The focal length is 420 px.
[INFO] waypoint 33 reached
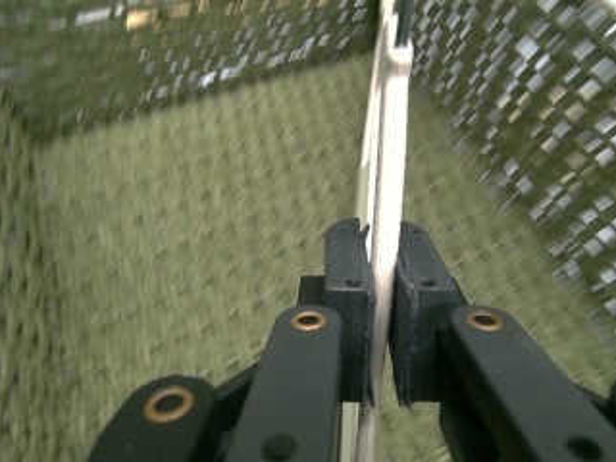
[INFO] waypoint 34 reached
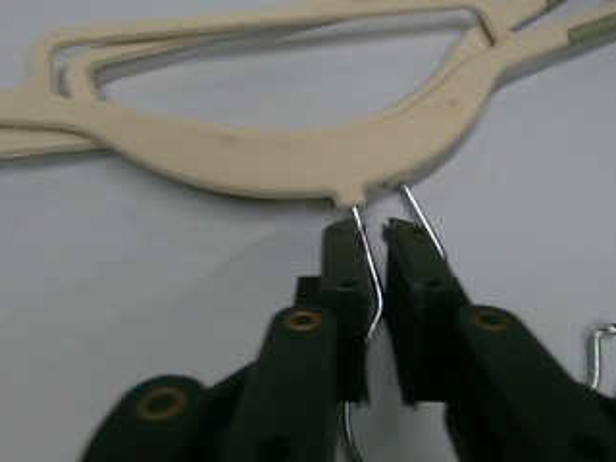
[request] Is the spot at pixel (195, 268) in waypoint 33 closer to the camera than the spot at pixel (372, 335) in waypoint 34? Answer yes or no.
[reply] no
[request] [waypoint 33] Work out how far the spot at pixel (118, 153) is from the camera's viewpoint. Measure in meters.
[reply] 0.264
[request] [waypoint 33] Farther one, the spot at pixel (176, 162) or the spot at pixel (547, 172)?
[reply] spot at pixel (176, 162)
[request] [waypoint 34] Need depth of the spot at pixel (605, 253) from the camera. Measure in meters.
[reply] 0.122
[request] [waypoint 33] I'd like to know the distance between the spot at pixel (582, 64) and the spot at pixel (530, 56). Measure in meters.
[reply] 0.030
